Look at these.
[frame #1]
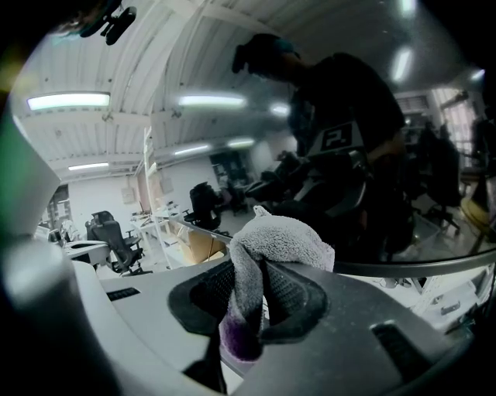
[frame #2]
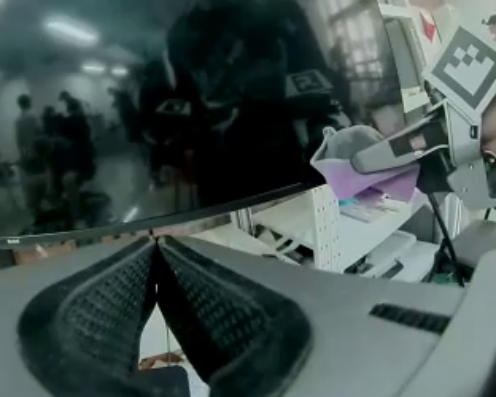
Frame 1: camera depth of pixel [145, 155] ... 1000 millimetres.
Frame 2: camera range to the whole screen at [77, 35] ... 194 millimetres.
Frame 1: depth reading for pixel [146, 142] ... 991 millimetres.
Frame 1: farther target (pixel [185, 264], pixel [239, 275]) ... Pixel [185, 264].
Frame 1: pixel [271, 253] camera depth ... 85 millimetres.
